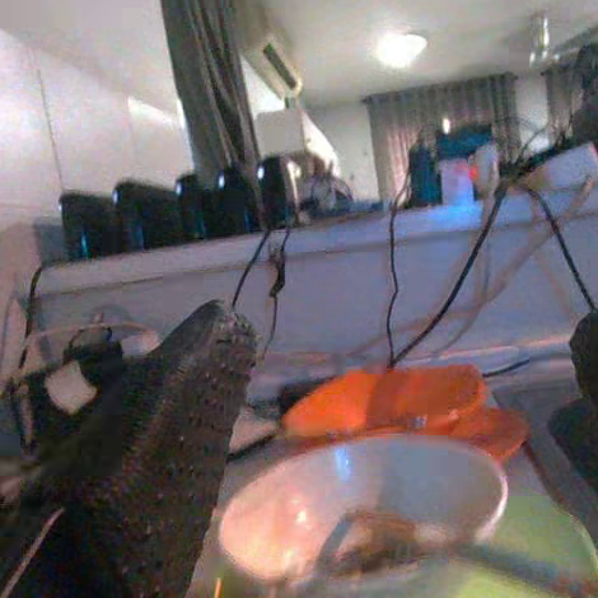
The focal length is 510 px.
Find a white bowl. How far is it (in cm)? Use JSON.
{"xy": [426, 480], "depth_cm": 33.1}
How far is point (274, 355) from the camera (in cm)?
68.3
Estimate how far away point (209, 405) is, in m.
0.080
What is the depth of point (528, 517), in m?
0.334
